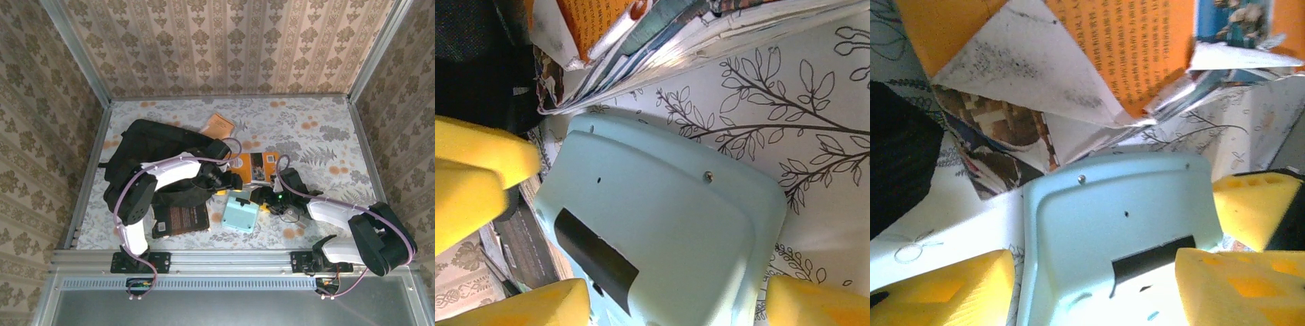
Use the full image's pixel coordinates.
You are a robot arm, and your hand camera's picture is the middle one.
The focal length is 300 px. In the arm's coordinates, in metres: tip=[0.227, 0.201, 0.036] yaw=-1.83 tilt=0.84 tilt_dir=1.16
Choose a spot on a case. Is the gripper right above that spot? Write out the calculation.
Case: pixel (664, 238)
Spot straight below the gripper: (678, 291)
Gap right in the image ≈ -0.006 m
Gap up in the image ≈ 0.015 m
Image right, in the arm's axes = (cos(yaw), sin(yaw)) = (cos(-1.83), sin(-1.83)) = (-0.256, -0.967)
Image up, in the arm's axes = (-sin(yaw), cos(yaw)) = (0.967, -0.256)
Move = gap right · image right + gap up · image up = -0.006 · (-0.256, -0.967) + 0.015 · (0.967, -0.256) = (0.016, 0.002) m
Goal = tip + move = (0.227, 0.201) + (0.016, 0.002) = (0.243, 0.203) m
Distance to move = √(0.016² + 0.002²) = 0.016 m
Lined up (within 0.02 m)? 0.016 < 0.02, so yes
